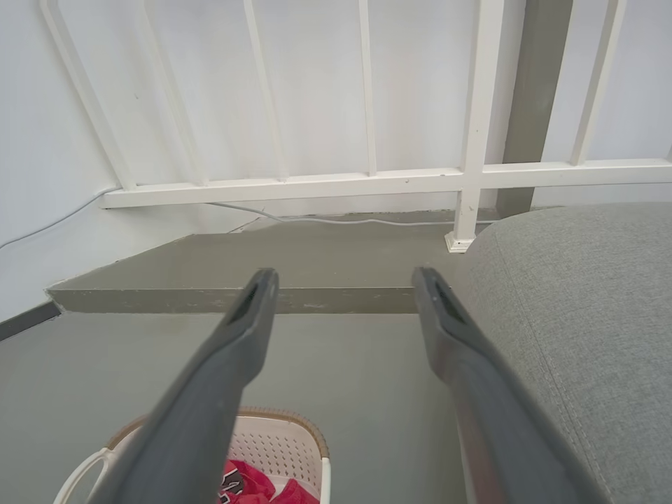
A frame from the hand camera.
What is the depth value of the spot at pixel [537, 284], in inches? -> 12.2 inches.
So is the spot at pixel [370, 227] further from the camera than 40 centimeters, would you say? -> Yes.
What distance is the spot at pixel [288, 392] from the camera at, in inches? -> 24.0 inches.
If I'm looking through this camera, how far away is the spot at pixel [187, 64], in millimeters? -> 820 millimeters.
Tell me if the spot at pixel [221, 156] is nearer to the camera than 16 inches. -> No.
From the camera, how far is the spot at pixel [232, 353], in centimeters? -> 7.6 centimeters.
